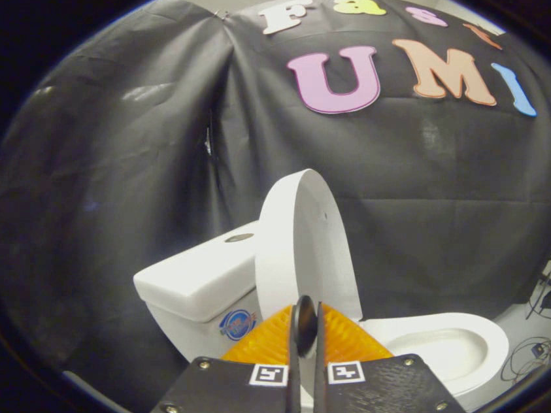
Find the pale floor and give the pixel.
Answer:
[521,329]

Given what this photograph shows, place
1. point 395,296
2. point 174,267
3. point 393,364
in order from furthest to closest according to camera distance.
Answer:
point 395,296 > point 174,267 > point 393,364

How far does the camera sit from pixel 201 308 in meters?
0.16

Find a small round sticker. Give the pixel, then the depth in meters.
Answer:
(238, 323), 0.190 meters

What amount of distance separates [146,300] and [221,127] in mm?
695

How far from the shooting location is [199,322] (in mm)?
158

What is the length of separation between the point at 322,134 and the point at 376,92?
0.27 metres

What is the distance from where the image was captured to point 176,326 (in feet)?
0.58

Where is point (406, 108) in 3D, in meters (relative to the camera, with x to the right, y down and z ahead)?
(0.421, -0.398, 0.555)

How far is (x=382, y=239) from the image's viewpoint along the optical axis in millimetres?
659

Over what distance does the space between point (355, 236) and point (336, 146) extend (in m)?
0.37

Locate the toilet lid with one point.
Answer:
(302, 244)

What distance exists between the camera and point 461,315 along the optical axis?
0.958ft

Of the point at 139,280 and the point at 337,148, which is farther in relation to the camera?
the point at 337,148

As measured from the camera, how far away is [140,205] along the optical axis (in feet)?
1.65

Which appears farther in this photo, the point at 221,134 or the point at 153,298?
the point at 221,134

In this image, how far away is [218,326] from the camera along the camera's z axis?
16.8 centimetres

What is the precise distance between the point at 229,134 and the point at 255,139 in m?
0.10

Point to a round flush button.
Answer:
(238, 238)

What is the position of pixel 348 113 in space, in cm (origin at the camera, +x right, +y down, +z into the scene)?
(23.8, -38.2, 65.7)

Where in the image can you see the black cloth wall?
[112,178]

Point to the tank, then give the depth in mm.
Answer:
[198,279], 175 mm

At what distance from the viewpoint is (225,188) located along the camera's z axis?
2.315ft
